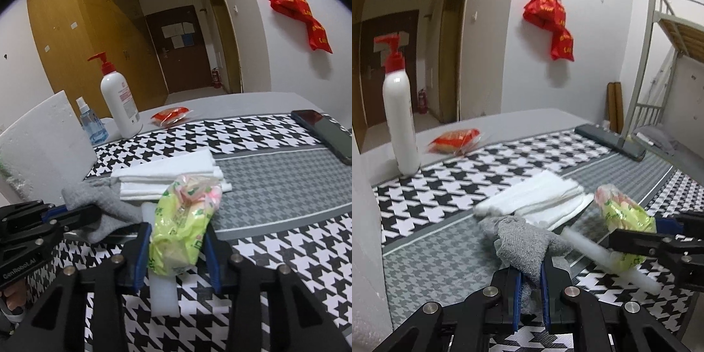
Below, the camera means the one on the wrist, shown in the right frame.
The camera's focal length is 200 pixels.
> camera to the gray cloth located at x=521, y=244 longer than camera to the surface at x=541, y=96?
No
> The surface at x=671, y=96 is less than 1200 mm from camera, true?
No
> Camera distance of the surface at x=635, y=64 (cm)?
179.5
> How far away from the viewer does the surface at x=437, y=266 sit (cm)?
14.1
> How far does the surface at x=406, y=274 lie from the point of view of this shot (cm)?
12.9
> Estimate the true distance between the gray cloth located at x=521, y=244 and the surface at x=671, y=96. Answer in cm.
236.6
